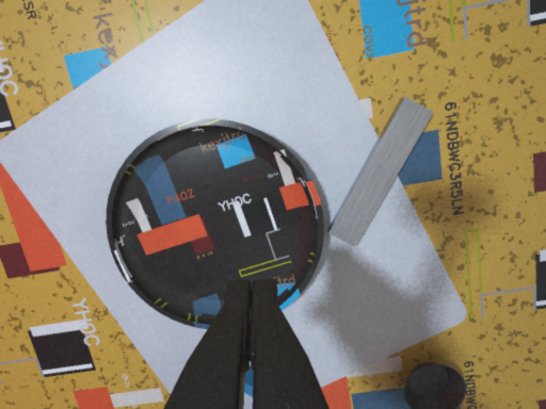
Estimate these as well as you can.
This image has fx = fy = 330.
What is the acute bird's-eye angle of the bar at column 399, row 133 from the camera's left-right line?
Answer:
64°
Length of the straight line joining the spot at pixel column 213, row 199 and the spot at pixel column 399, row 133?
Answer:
0.16m
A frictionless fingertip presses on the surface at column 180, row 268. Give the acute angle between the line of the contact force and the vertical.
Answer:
0°
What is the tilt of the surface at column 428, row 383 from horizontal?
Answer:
0°
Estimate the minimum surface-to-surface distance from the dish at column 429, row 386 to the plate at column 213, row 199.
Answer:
0.13m
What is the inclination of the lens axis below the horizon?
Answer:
78°
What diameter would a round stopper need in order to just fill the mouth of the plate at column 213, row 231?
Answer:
0.17m
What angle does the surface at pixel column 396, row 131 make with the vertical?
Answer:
90°
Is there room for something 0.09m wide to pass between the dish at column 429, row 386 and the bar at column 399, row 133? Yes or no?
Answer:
yes
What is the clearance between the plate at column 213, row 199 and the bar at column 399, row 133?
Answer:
0.01m
